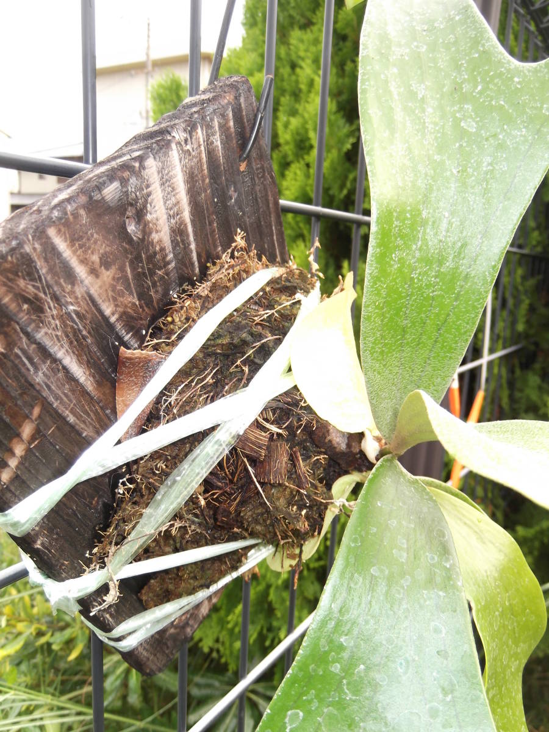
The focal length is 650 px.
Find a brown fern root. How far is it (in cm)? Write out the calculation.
Location: (261, 456)
Endpoints: (208, 585), (255, 254)
Apparent size = sqrt((255 - 208)^2 + (585 - 254)^2) = 334 px
Real size: about 14.4 cm
Depth = focal length * real size / apparent size = 650 * 14.4 / 334 = 28.0 cm
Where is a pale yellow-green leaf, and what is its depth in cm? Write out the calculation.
Location: (332, 363)
Endpoints: (322, 302), (343, 431)
Apparent size = sqrt((343 - 322)^2 + (431 - 302)^2) = 131 px
Real size: about 5.2 cm
Depth = focal length * real size / apparent size = 650 * 5.2 / 131 = 25.8 cm
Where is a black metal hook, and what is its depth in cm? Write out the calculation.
Location: (258, 117)
Endpoints: (244, 161), (271, 74)
Apparent size = sqrt((271 - 244)^2 + (161 - 74)^2) = 91 px
Real size: about 4.5 cm
Depth = focal length * real size / apparent size = 650 * 4.5 / 91 = 32.1 cm
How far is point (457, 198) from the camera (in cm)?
28.7
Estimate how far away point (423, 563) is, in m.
0.263
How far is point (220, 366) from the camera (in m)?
0.278
